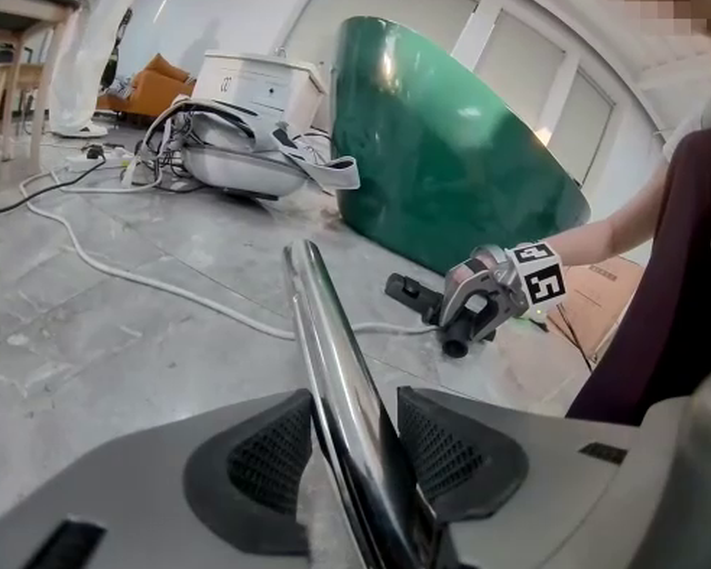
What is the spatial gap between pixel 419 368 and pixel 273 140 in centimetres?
55.8

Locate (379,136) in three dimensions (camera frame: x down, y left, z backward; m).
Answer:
(-0.443, -0.071, -0.575)

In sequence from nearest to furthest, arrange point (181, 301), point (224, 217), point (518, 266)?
point (181, 301)
point (518, 266)
point (224, 217)

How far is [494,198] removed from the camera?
1.907 ft

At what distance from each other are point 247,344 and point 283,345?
3.7 centimetres

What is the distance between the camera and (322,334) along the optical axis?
105 millimetres

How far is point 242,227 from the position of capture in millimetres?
410

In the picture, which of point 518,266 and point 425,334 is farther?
point 425,334

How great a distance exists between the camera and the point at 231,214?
17.52 inches

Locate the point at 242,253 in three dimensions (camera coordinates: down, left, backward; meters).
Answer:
(-0.051, 0.185, -0.329)

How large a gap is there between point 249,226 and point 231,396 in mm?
381

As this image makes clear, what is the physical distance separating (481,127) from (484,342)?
0.57 meters

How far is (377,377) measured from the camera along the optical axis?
0.23 metres

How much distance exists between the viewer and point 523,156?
1.631ft

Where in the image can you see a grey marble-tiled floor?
(9,331)

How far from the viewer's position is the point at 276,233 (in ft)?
1.51

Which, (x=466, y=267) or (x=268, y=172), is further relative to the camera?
(x=268, y=172)

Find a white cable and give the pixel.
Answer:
(153, 282)

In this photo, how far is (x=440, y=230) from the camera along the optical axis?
67.8cm
